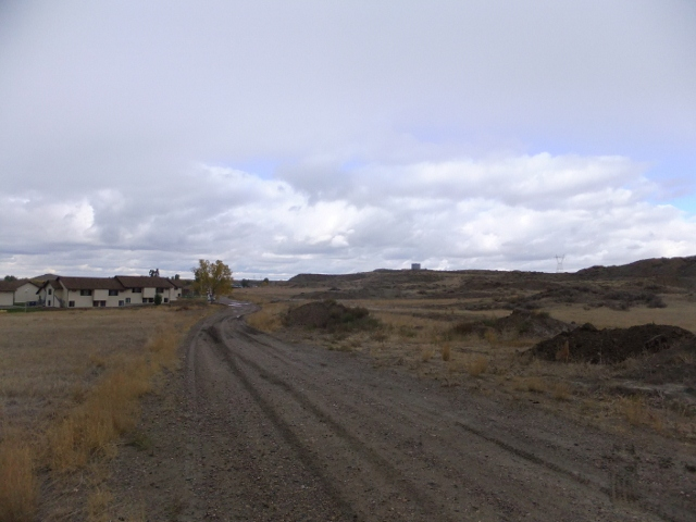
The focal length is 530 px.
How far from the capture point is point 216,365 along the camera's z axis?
1920 centimetres

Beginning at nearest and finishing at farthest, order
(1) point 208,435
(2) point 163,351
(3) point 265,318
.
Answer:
1. (1) point 208,435
2. (2) point 163,351
3. (3) point 265,318

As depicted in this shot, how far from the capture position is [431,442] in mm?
8680

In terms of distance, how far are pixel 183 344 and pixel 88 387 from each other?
14441 mm

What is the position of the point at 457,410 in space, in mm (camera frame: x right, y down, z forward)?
(2287, 3129, 11102)

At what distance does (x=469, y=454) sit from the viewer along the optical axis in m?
8.00

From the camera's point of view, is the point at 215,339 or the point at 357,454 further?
the point at 215,339

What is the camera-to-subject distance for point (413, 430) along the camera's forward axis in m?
9.47

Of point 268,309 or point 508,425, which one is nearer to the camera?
point 508,425

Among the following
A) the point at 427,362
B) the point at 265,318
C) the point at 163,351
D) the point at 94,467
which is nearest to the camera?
the point at 94,467

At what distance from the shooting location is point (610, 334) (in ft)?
60.6

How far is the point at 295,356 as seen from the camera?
72.1 feet

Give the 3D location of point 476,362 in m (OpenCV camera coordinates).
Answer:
(3.94, 3.11, 16.20)

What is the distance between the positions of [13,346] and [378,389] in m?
21.6

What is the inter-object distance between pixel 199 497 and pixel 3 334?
1358 inches

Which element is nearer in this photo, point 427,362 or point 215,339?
point 427,362

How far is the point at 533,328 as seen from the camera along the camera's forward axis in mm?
27078

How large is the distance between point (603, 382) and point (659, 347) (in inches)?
156

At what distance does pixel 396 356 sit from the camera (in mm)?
20750

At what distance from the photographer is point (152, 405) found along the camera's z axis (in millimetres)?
12289

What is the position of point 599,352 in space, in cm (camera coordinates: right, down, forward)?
(809, 295, 1705)

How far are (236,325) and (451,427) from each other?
34.7 metres

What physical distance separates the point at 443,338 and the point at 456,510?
20.8 m
